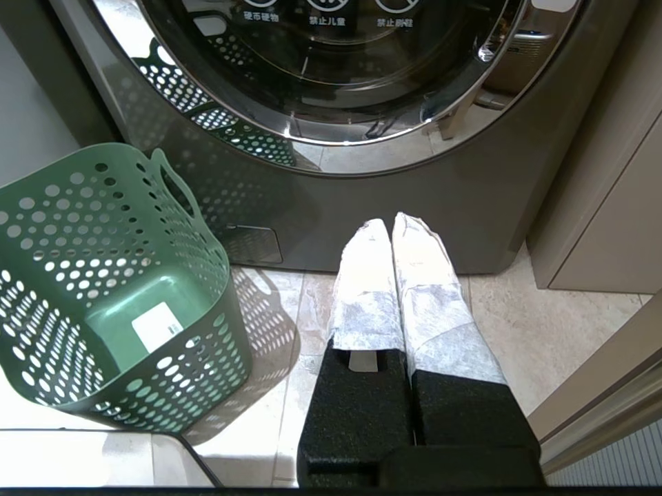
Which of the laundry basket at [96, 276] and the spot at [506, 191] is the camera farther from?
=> The laundry basket at [96, 276].
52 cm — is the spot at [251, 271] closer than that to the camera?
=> No.
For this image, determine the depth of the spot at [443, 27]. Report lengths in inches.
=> 19.4 in.
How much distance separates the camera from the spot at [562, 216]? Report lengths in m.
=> 0.745 m.
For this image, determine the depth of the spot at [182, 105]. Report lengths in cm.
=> 60.0 cm.
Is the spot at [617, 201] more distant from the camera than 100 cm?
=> No.
